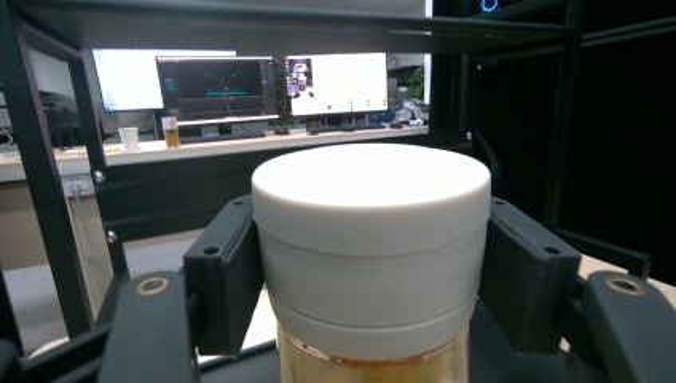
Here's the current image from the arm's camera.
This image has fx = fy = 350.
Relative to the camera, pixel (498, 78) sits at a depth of 4 feet.
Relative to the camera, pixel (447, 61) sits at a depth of 4 feet.
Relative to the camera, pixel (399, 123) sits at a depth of 6 feet.
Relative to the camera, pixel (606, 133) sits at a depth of 3 feet.
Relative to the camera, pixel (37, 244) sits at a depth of 4 feet.
